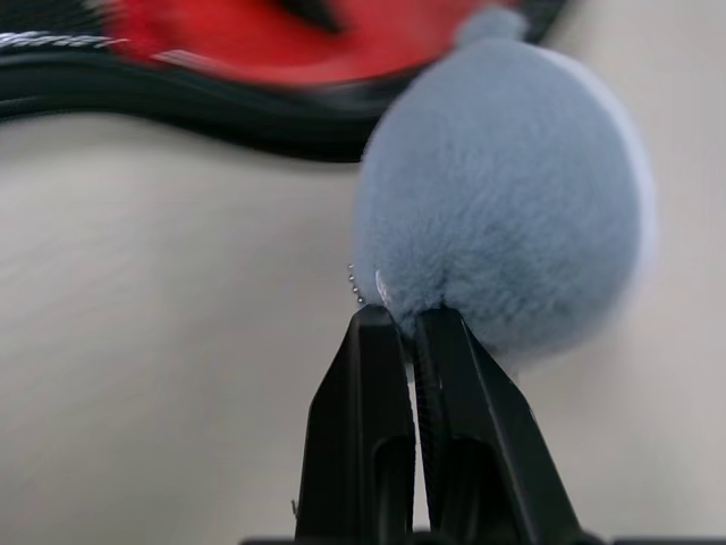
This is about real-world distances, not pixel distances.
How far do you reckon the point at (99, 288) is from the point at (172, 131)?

5.6 cm

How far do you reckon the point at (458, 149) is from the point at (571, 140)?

2.0 cm

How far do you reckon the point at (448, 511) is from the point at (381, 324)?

3.1 cm

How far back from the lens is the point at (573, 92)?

8.0 cm

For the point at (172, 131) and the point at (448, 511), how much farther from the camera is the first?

8.4 cm

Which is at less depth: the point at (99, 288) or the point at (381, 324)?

the point at (381, 324)

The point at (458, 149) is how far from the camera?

8.4 cm

